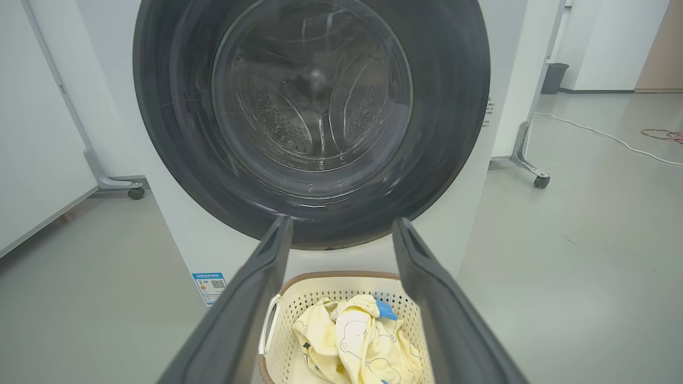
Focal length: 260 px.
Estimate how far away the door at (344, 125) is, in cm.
36.3
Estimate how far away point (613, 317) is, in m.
0.557
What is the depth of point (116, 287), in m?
0.702
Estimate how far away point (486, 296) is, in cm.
62.7
